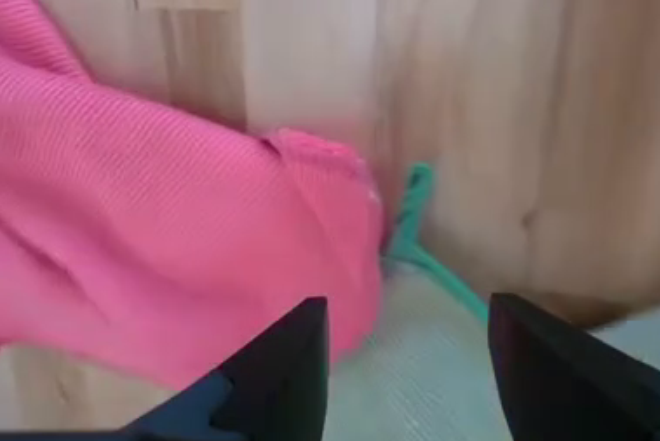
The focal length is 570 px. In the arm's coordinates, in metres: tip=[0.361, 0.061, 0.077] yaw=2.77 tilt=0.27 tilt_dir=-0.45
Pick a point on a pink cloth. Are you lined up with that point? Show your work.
Pink cloth: at (133, 230)
Spot straight below the gripper: (452, 201)
Gap right in the image ≈ -0.110 m
Gap up in the image ≈ -0.014 m
Image right, in the arm's axes = (cos(yaw), sin(yaw)) = (cos(2.77), sin(2.77)) = (-0.932, 0.363)
Image up, in the arm's axes = (-sin(yaw), cos(yaw)) = (-0.363, -0.932)
Move = gap right × image right + gap up × image up = -0.110 × (-0.932, 0.363) + (-0.014) × (-0.363, -0.932) = (0.108, -0.027) m
New position = tip + move = (0.361, 0.061) + (0.108, -0.027) = (0.469, 0.034) m
Distance to move = √(0.108² + (-0.027)²) = 0.111 m
Lined up (within 0.02 m)? 0.111 ≥ 0.02, so no
